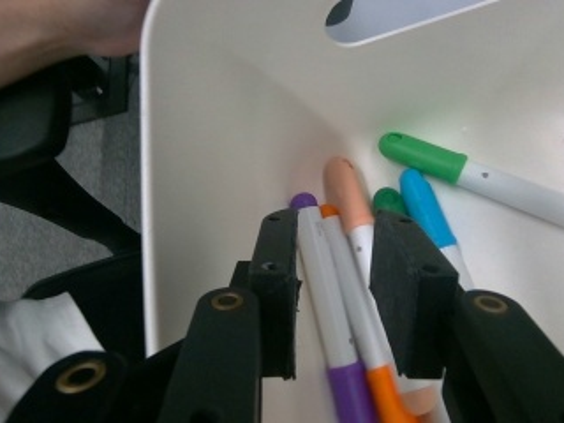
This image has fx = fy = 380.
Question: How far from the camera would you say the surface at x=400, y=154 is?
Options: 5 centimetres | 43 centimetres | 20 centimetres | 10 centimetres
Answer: 20 centimetres

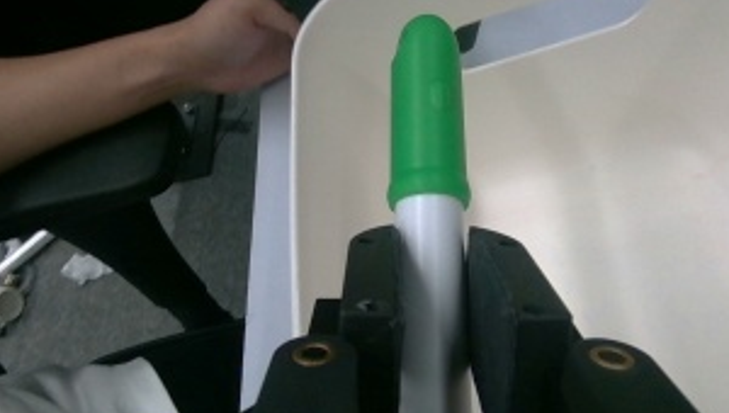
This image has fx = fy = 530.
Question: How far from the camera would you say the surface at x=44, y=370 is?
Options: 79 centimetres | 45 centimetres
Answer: 45 centimetres

